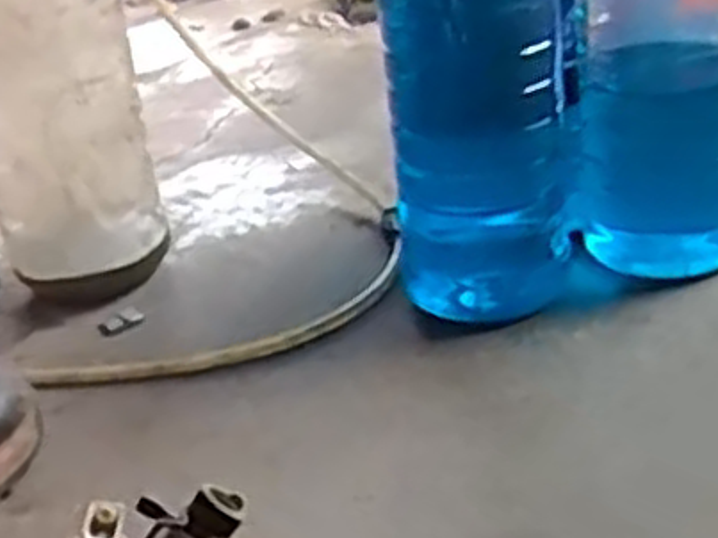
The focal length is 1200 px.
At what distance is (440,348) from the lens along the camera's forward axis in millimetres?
688

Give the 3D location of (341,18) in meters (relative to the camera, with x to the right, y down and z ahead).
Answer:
(-0.019, -0.268, 1.278)

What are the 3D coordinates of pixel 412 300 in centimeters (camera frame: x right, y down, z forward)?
(3.3, 1.9, 73.4)

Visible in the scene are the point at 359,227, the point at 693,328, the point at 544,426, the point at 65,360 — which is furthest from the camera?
the point at 359,227

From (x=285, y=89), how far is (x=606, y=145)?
18.29 inches

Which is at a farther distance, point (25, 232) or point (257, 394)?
point (25, 232)

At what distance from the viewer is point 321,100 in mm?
1084

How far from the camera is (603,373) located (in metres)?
0.653

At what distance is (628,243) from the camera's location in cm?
73.3

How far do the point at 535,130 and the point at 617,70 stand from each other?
0.070 m

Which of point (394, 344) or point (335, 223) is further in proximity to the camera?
point (335, 223)

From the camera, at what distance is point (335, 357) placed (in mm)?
687

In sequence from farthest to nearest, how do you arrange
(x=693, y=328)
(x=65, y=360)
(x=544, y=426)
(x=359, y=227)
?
(x=359, y=227) > (x=65, y=360) > (x=693, y=328) > (x=544, y=426)

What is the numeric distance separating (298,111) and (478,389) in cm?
51.3

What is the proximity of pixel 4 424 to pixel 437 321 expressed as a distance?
24.9 centimetres

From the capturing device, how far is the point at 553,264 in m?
0.726

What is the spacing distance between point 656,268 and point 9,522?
0.395 metres

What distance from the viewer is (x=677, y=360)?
2.107ft

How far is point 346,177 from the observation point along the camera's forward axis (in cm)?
87.1

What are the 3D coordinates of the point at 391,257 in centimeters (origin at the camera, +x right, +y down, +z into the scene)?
(2.1, -0.8, 79.1)

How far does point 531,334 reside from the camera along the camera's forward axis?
2.269 ft

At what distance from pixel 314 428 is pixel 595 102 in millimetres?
252

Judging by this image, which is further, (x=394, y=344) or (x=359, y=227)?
(x=359, y=227)
